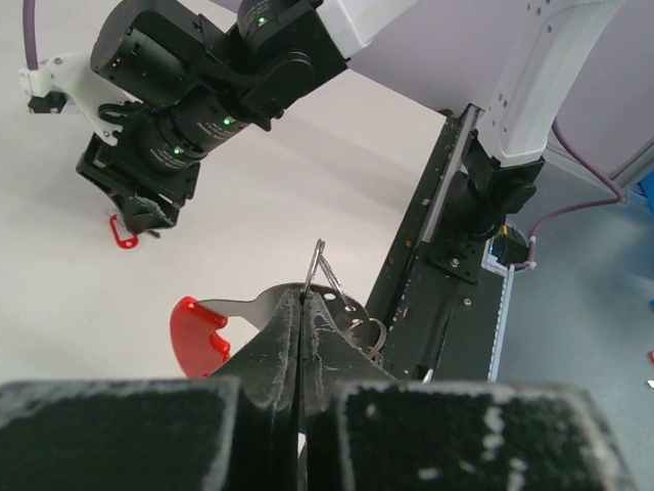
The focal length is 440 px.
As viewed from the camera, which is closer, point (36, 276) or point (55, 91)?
point (55, 91)

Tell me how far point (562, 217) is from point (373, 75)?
16.77 inches

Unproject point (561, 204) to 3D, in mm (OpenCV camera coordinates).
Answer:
(376, -67, 720)

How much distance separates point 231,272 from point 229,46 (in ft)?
0.783

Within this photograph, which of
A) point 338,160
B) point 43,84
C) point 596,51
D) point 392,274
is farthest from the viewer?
point 596,51

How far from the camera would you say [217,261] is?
0.481 metres

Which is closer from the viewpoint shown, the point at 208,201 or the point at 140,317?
the point at 140,317

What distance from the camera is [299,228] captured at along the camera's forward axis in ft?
1.778

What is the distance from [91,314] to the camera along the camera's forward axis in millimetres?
406

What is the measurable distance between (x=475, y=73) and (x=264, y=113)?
59.2 cm

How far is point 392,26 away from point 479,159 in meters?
0.388

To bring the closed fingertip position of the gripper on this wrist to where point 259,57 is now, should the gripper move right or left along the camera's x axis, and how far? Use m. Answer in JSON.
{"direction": "left", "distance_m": 0.038}

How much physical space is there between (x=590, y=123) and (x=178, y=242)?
0.706 m

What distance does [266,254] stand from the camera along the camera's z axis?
505 millimetres

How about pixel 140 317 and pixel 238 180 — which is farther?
pixel 238 180

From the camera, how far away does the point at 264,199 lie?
1.815 feet

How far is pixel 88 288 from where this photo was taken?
1.379ft

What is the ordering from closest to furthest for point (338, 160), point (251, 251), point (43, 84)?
point (43, 84) → point (251, 251) → point (338, 160)

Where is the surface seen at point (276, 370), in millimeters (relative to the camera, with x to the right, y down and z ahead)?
(-10, 23, 82)

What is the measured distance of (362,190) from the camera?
61.4 cm

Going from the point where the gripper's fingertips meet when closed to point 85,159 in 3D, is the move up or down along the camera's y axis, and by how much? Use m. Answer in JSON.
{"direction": "up", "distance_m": 0.089}

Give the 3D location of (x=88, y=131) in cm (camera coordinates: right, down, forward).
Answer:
(-30.1, -14.4, 53.7)

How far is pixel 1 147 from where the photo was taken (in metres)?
0.487

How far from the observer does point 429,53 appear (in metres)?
0.790

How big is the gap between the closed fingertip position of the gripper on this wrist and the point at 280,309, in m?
0.026

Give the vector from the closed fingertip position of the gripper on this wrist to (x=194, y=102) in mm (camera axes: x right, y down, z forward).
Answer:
(-90, -124, 172)

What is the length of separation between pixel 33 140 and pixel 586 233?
0.778 metres
